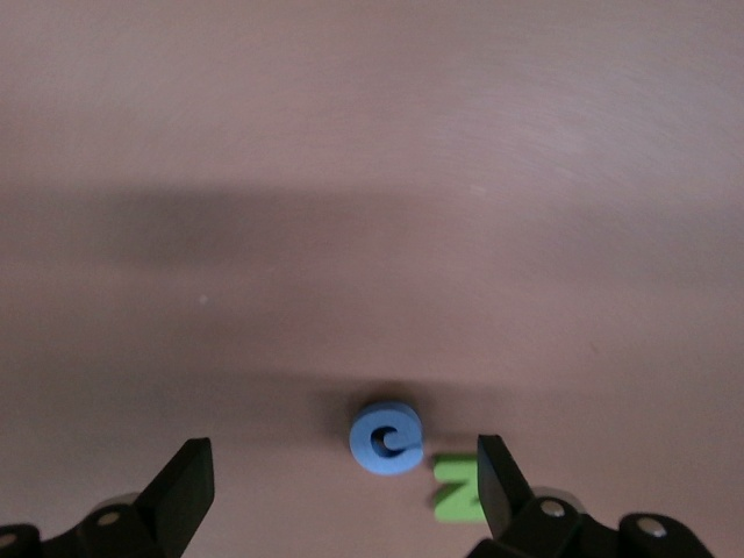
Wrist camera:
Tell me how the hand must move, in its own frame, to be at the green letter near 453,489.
right: 0.046 meters, then down: 0.036 meters, then forward: 0.029 meters

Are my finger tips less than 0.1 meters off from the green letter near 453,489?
yes

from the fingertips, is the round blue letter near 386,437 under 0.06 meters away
yes

